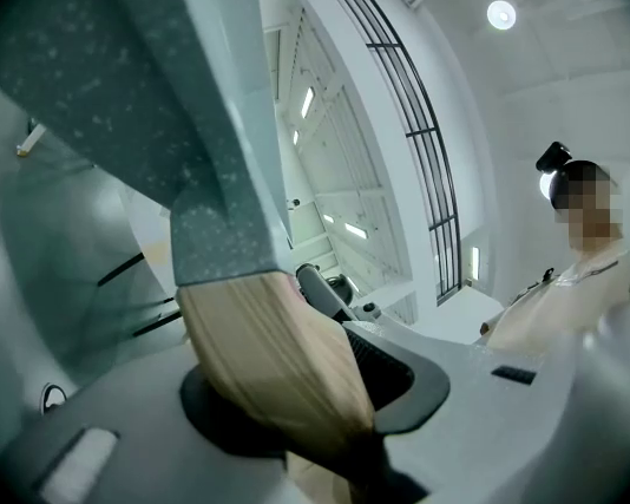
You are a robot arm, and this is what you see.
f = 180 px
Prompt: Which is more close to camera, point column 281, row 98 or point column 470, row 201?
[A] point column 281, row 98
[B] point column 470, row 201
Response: [B] point column 470, row 201

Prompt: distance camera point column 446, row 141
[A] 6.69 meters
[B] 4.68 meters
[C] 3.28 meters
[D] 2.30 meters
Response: [D] 2.30 meters

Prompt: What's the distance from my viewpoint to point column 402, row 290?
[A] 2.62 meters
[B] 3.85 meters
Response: [A] 2.62 meters

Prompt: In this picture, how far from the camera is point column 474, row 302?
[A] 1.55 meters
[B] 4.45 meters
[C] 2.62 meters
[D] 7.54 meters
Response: [C] 2.62 meters

